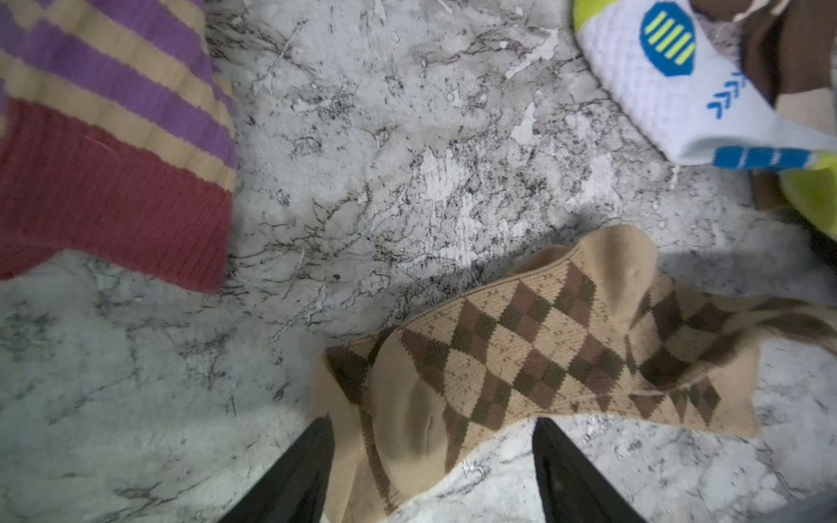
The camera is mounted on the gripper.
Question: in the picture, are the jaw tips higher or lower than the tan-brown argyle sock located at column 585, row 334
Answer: lower

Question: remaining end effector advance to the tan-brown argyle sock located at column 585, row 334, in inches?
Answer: 2.8in

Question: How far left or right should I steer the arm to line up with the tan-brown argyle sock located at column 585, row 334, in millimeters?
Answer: right 91mm

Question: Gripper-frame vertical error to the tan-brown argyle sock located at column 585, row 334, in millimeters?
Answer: down 21mm

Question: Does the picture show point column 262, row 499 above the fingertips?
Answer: no

